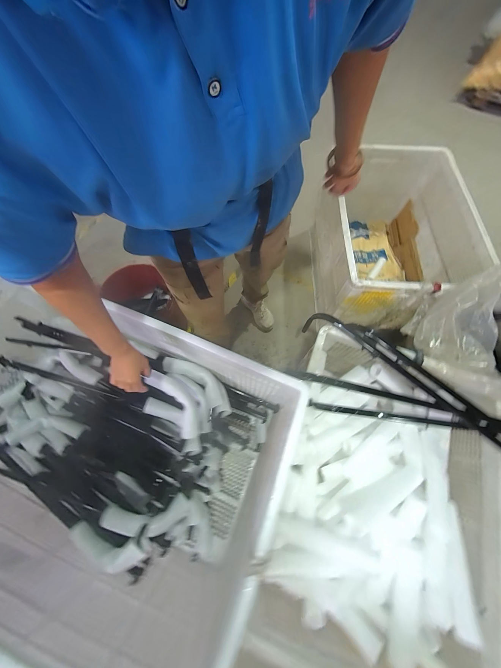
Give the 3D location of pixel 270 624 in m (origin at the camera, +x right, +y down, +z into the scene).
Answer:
(0.050, 0.731, 0.592)

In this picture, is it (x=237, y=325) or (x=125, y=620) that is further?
(x=237, y=325)

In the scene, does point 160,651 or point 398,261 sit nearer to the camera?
point 160,651

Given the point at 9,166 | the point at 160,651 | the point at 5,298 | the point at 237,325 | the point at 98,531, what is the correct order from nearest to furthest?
the point at 9,166, the point at 160,651, the point at 98,531, the point at 5,298, the point at 237,325

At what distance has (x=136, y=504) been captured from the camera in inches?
31.99

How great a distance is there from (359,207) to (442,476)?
5.103ft

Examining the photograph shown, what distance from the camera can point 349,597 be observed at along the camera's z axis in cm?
60.6

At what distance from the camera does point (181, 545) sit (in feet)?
2.897

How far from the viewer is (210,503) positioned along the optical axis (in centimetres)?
96.3

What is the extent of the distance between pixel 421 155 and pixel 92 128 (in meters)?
1.763

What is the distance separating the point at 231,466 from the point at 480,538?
2.662 ft

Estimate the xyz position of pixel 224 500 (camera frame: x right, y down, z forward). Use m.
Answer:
(-0.107, 0.685, 0.967)

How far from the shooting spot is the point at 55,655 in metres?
0.452

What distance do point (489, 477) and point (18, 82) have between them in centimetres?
111.5

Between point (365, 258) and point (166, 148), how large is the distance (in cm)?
155.3

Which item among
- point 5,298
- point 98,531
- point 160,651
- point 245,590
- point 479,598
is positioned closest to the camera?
point 245,590

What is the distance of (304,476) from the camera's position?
0.783 metres

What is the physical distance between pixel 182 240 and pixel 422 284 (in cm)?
84.9

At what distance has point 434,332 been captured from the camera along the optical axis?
0.826 metres

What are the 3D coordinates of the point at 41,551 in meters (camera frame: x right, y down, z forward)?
(-0.600, 0.624, 0.675)

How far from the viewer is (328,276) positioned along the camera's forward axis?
118.8 centimetres

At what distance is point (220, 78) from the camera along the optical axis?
0.180 m

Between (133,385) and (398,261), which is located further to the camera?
(398,261)
